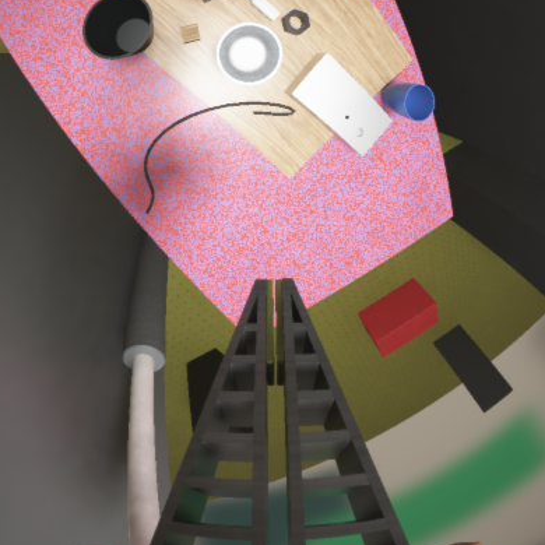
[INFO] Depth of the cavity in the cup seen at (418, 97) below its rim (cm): 7
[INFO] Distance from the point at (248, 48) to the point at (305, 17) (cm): 9
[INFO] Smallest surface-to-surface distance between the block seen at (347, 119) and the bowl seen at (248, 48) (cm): 3
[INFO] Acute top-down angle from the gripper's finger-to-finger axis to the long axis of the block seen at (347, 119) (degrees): 39
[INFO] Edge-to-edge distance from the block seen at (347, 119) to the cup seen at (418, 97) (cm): 1
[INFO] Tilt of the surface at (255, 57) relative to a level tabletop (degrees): 2
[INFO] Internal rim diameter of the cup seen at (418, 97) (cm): 5
